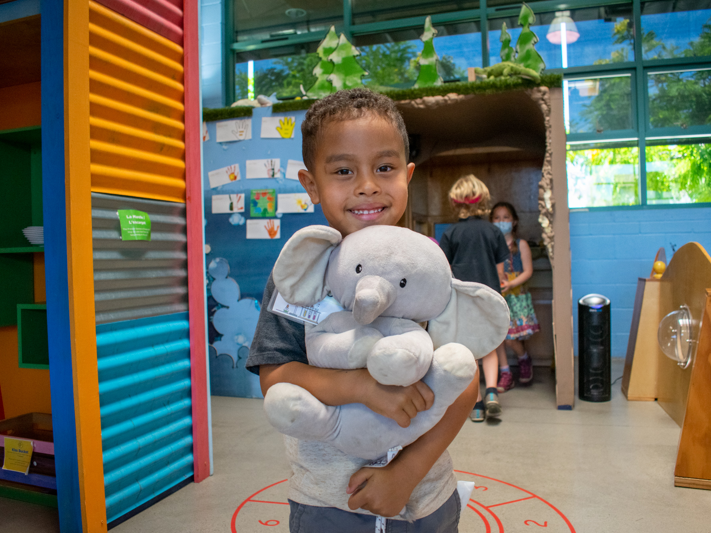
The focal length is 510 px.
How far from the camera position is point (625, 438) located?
2683 mm

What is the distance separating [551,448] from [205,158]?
3033 millimetres

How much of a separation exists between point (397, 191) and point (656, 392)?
3270 mm

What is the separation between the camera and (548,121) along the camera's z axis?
10.5ft

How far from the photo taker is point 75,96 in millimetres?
1694

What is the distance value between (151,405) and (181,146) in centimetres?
109

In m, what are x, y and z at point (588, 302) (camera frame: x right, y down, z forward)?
(1.57, 0.24, 3.39)

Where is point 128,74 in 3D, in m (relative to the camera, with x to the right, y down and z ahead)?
(-0.85, -0.72, 1.95)

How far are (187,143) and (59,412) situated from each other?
1.18 meters

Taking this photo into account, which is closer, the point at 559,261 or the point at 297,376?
the point at 297,376

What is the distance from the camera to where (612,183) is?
15.4 feet

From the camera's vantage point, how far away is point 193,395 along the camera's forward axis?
2.27 m

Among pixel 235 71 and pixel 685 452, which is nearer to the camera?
pixel 685 452

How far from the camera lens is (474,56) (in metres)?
5.06

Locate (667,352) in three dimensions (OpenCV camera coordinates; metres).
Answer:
(1.63, 0.45, 2.62)

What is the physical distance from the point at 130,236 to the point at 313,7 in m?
4.45

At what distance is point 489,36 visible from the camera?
16.5 ft

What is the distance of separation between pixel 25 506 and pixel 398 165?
219 cm

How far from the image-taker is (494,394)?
10.2ft

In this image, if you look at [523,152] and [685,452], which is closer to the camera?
[685,452]

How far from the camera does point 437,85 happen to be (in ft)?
11.4

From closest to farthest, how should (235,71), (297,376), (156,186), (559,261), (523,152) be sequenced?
(297,376) < (156,186) < (559,261) < (523,152) < (235,71)

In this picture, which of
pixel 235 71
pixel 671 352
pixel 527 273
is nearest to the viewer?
pixel 671 352
